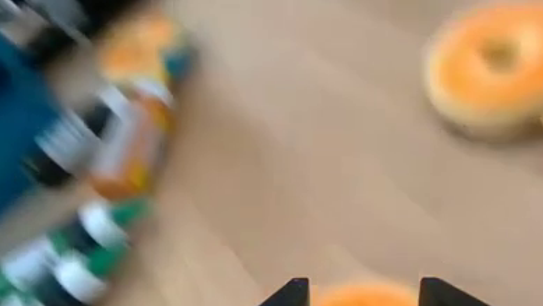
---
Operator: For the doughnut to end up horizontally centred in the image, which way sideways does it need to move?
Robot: left
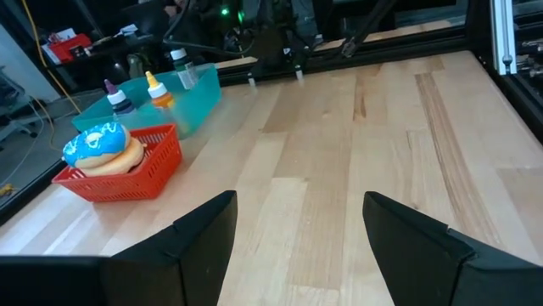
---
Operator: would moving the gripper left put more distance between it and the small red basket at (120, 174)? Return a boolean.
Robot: false
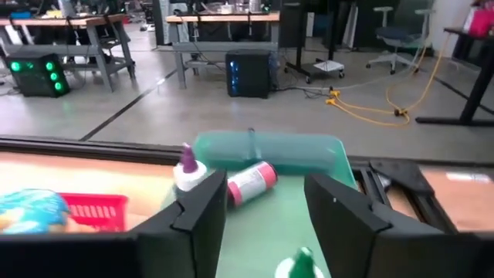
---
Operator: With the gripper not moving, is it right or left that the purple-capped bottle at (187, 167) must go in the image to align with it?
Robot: right
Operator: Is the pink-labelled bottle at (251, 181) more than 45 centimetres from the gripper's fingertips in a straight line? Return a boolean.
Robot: false
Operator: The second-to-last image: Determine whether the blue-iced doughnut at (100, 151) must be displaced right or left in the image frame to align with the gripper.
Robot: right
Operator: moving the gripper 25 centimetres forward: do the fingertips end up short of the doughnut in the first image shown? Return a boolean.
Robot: false
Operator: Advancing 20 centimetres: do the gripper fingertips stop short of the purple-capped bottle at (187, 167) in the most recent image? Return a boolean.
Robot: false
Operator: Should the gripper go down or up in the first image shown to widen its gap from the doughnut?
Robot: down
